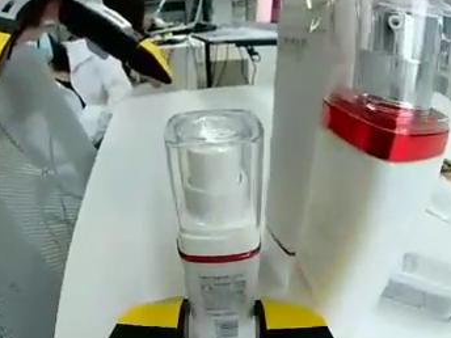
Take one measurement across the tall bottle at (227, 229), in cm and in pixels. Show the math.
Physical size ≈ 2.7 cm
Opposite edges: (178, 229), (260, 229)
Apparent size = 260 - 178 = 82 px
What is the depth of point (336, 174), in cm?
8.3
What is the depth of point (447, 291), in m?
0.120
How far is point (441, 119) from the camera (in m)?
0.062
